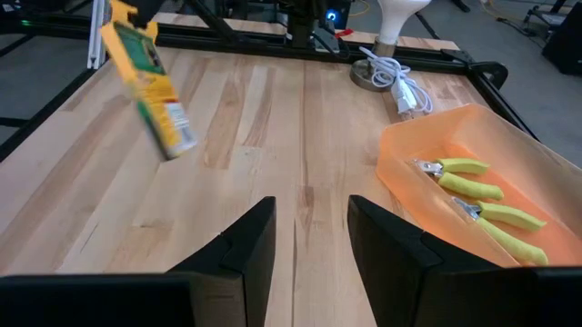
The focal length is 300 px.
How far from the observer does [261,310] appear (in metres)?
0.080

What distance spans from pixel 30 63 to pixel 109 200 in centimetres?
237.2

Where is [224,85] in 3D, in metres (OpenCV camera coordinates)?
(-0.115, -0.131, 0.524)

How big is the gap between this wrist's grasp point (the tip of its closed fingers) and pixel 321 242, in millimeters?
223

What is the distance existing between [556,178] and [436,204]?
17.9 cm

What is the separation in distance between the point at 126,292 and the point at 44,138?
0.475 meters

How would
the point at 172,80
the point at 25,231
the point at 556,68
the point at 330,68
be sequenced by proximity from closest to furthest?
the point at 25,231
the point at 172,80
the point at 330,68
the point at 556,68

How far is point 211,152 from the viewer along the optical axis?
403mm

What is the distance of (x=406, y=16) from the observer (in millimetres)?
485

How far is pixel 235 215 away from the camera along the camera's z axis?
1.096ft

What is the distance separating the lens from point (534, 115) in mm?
2057

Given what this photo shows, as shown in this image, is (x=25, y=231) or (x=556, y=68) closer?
(x=25, y=231)

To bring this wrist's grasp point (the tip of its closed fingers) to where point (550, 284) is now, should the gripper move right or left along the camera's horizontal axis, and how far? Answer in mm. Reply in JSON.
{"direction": "right", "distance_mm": 22}

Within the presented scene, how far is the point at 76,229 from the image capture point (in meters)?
0.305

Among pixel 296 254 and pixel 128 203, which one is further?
pixel 128 203

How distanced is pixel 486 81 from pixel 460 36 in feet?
9.740

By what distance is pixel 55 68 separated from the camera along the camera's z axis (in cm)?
197.0

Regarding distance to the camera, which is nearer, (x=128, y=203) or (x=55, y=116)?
(x=128, y=203)

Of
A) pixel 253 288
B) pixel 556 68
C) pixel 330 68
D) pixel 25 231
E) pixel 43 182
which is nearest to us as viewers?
pixel 253 288

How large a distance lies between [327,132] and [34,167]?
1.266 ft

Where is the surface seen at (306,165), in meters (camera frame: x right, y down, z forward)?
(0.022, 0.008, 0.399)

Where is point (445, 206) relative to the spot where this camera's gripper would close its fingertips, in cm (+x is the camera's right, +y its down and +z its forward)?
(14.8, 2.9, 19.0)

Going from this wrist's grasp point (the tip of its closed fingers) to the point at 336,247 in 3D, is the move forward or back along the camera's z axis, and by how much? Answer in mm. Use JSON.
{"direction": "forward", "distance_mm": 206}

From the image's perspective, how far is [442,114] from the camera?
397mm

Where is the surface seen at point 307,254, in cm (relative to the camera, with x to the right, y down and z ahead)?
(1.9, 9.8, 30.7)

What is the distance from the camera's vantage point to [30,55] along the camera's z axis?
2056mm

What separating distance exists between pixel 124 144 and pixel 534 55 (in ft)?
11.935
